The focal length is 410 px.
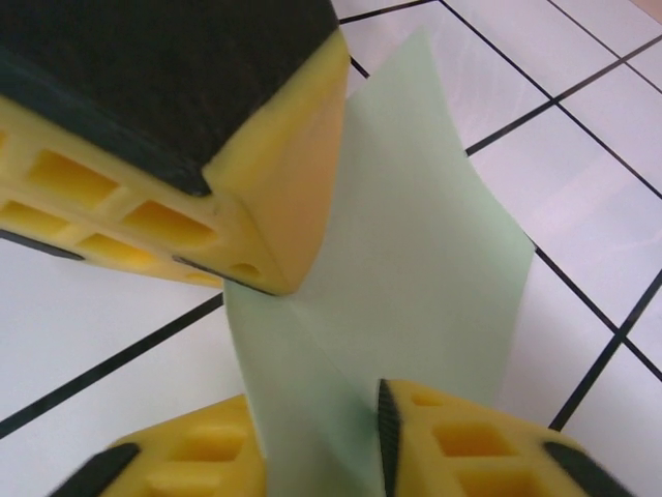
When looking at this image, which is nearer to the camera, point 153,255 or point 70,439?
point 153,255

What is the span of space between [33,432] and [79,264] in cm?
4.7

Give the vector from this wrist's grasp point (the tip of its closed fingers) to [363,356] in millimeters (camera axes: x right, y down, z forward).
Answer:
(8, -2, 34)

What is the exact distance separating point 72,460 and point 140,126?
0.102 meters

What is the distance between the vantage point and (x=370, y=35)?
0.218m

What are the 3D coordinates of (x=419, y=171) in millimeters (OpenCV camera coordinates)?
(38, -35, 174)

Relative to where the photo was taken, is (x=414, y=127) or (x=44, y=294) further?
(x=414, y=127)

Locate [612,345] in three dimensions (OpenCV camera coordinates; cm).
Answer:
(11.2, 3.6, 16.0)

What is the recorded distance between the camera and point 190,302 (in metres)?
0.125

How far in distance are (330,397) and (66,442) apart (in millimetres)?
67

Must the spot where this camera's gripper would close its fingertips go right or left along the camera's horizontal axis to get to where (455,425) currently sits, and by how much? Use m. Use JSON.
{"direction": "right", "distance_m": 0.019}

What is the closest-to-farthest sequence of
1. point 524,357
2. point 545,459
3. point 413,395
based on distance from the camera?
point 545,459, point 413,395, point 524,357

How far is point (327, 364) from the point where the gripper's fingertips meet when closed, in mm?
28

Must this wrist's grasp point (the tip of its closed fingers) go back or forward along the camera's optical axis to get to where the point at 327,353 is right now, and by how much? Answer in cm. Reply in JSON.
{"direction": "forward", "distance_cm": 3.0}

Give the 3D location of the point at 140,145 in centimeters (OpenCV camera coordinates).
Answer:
(-1.6, -0.9, 3.5)

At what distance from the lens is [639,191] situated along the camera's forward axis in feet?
0.702

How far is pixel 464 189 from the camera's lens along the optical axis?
0.584ft

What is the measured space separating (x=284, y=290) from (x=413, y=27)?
8.61 inches

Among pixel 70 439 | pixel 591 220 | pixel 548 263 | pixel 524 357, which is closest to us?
pixel 70 439

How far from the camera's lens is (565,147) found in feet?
0.706

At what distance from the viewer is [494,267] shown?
0.162 m

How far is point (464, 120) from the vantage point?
20.4 cm

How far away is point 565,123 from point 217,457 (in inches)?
9.51

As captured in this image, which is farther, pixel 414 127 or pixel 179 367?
pixel 414 127

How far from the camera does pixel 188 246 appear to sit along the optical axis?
0.177ft

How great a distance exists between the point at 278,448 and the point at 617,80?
0.315 metres

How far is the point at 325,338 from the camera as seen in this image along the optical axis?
0.411 ft
